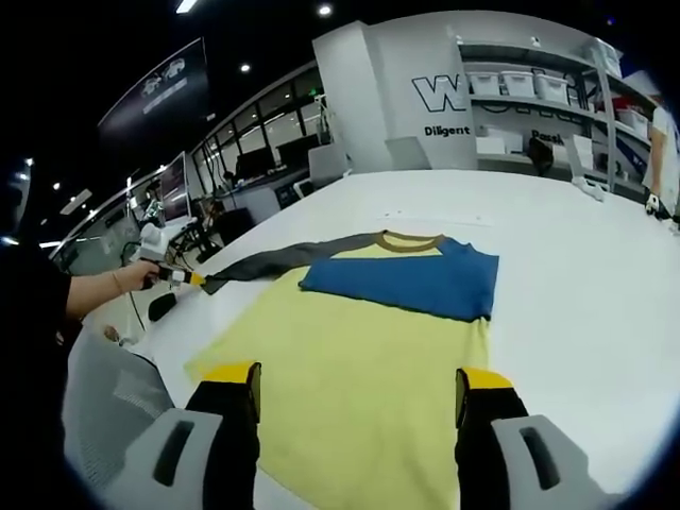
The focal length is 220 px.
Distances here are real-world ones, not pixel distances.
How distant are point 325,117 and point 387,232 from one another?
243.1cm

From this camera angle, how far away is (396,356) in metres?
0.223

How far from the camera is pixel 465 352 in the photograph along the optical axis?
0.662 ft

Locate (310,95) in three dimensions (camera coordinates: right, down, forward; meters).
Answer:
(-0.689, -2.807, 2.834)

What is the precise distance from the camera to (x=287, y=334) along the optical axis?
0.928 ft

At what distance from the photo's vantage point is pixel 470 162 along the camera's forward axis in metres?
2.101

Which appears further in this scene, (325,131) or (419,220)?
(325,131)

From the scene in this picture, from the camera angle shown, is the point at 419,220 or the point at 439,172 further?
the point at 439,172

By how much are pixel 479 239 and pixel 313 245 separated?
34.1cm

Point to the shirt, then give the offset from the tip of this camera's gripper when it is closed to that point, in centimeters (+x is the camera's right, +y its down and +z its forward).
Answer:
[371,351], offset (0.9, 3.8, 10.8)

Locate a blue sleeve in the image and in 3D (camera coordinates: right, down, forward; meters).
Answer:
[409,282], at (0.081, 0.022, 0.315)

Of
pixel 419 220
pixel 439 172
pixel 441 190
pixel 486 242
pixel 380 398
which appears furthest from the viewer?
pixel 439 172

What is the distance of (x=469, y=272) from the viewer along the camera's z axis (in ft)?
0.974

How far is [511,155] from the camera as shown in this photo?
4.603 feet

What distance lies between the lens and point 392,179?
0.911 m

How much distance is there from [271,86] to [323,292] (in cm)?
433.4

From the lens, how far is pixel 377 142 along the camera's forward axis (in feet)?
7.356

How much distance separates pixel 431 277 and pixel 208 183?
6439 mm

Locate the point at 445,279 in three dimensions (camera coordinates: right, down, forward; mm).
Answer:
(132, 19, 300)
